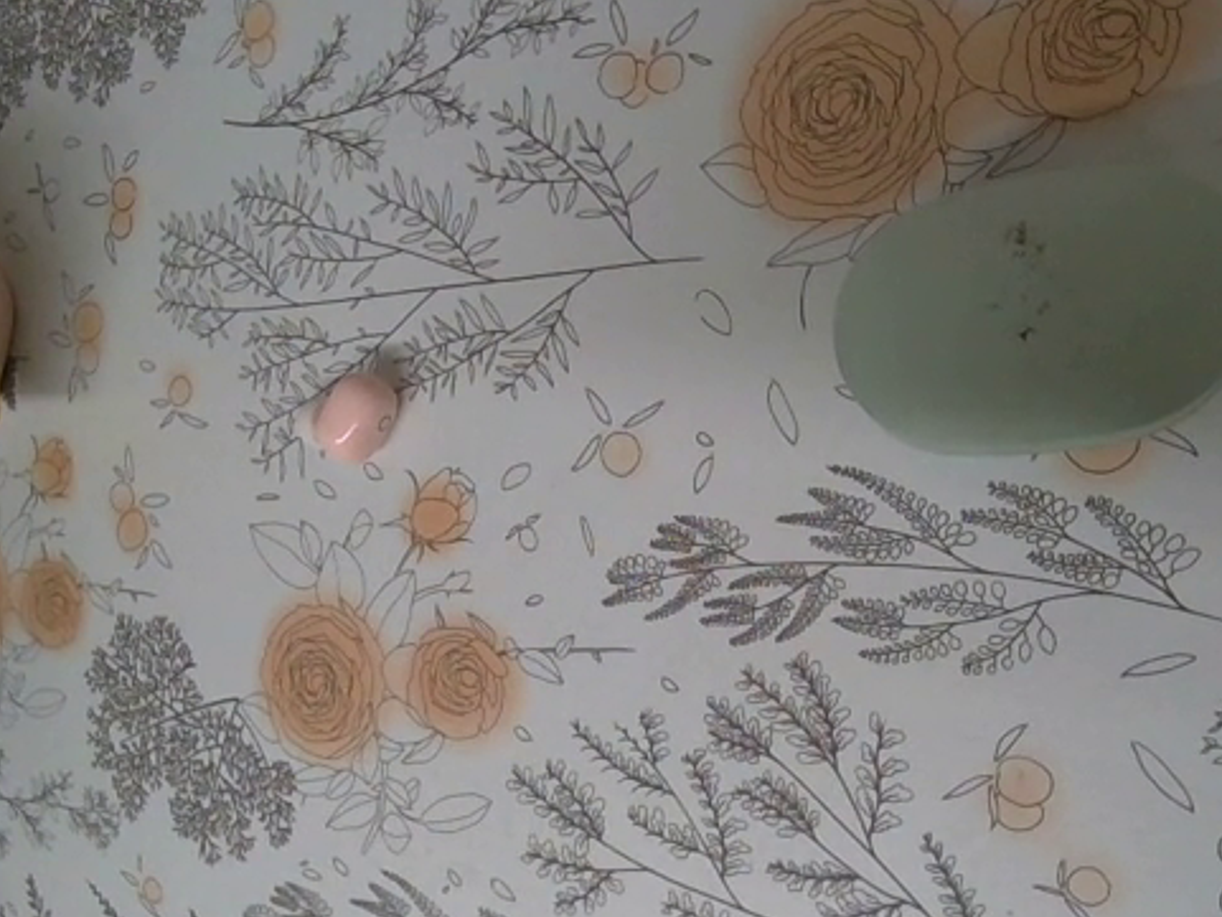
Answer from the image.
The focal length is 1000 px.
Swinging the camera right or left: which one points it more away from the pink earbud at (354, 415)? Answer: Right
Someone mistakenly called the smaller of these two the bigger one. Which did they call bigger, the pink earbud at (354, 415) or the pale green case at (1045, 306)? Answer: The pink earbud
